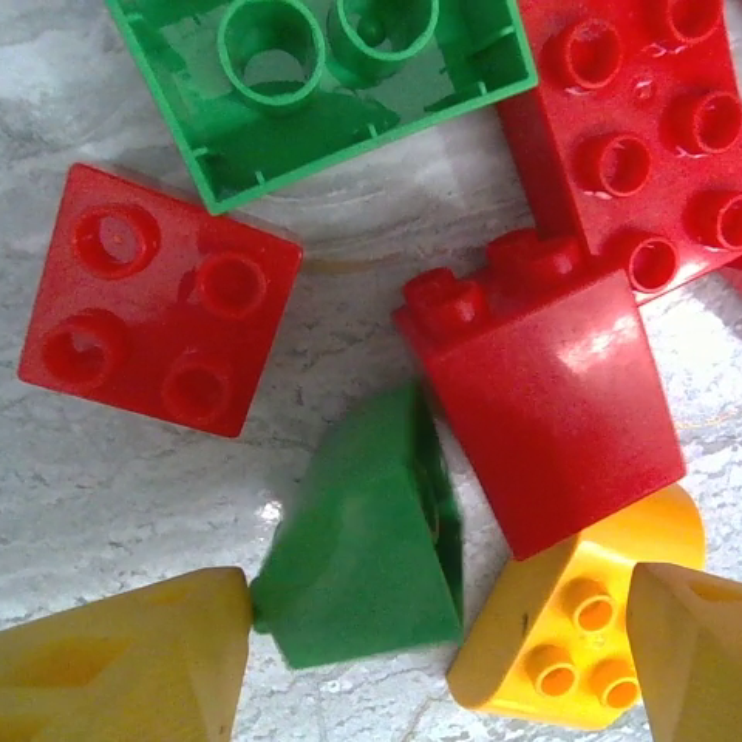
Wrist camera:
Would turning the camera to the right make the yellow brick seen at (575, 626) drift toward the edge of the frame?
No.
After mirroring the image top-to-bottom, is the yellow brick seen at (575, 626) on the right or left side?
Right.
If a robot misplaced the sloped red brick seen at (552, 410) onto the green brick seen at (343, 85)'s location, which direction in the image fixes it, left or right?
Right.
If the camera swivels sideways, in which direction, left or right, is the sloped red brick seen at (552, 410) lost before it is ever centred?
Left.
